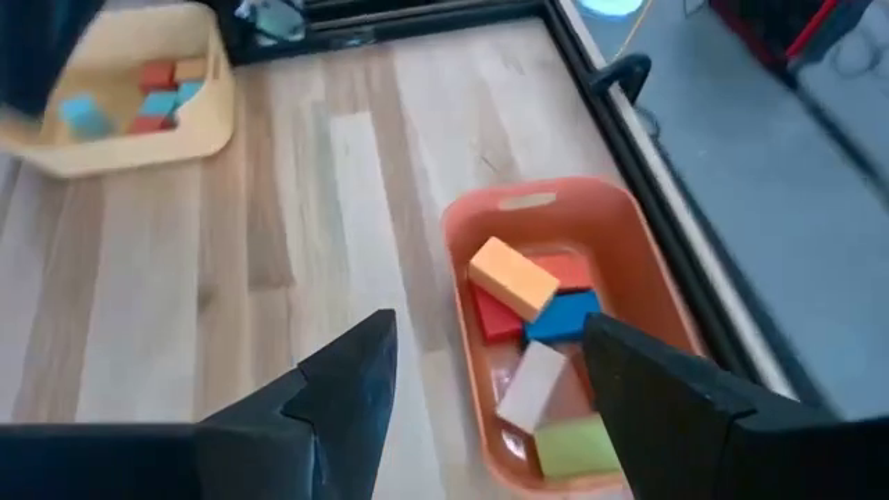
How far away along the pointing direction is the yellow-green block from the gripper fingertips? I need it in millimeters.
Answer: approximately 126 mm
Lining up with the yellow-green block — what's the left/right and up/down move for the gripper? I need it in millimeters.
Answer: right: 69 mm and down: 162 mm
